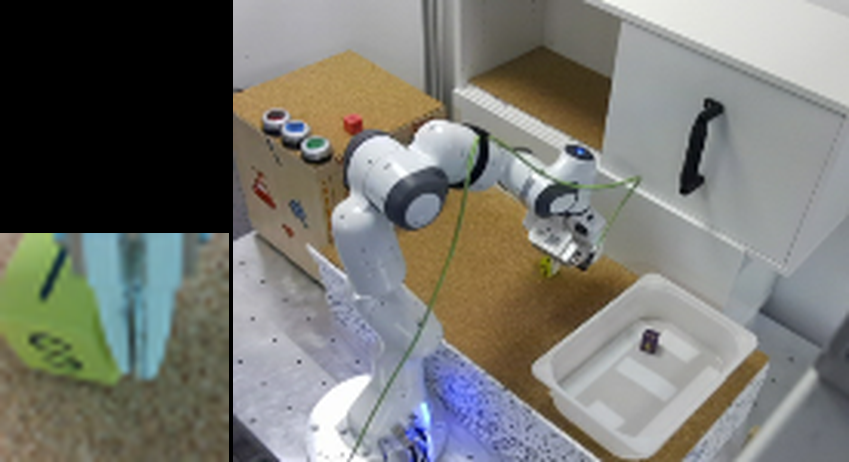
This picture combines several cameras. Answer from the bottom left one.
I'd like the distance from the camera to pixel (91, 306).
a: 18.5 centimeters
b: 31.7 centimeters
c: 10.8 centimeters
a
Is the small yellow cube-like block near (55, 306) less than 10 centimeters away from where the picture was taken?
a: Yes
b: No
b
Quick check: how far is pixel (137, 406) from the small yellow cube-like block near (55, 306)?
a: 1.2 centimeters
b: 2.2 centimeters
c: 4.3 centimeters
c
How far off is pixel (137, 406) from whoever took this picture?
a: 12.7 centimeters
b: 31.7 centimeters
c: 50.2 centimeters
d: 20.0 centimeters
d
I'm trying to figure out if pixel (120, 412) or pixel (155, 306) is closer to the camera. Which?
a: pixel (155, 306)
b: pixel (120, 412)
a
